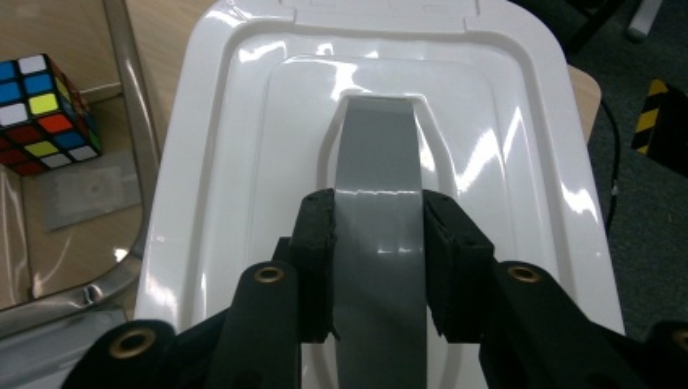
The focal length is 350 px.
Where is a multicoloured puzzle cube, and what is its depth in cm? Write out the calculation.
Location: (49, 136)
Edge pixels: (32, 58), (52, 167)
Size in pixels = √((52 - 32)² + (167 - 58)²) = 111 px
Real size ≈ 7.9 cm
Distance = focal length · real size / size in pixels = 350 · 7.9 / 111 = 24.9 cm
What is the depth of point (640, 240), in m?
1.015
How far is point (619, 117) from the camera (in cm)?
117.3
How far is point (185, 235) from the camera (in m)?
0.140
